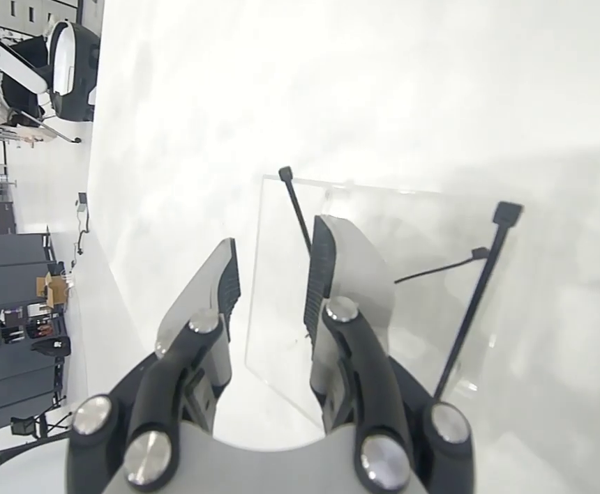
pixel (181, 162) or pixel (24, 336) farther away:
Pixel (24, 336).
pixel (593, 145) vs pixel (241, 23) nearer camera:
Pixel (593, 145).
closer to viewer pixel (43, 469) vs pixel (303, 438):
Pixel (303, 438).
